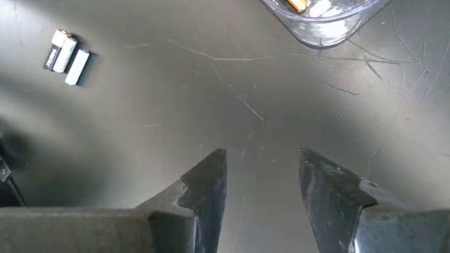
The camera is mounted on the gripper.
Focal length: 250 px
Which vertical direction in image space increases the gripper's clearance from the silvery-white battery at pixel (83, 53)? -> down
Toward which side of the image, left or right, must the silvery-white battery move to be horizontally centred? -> right
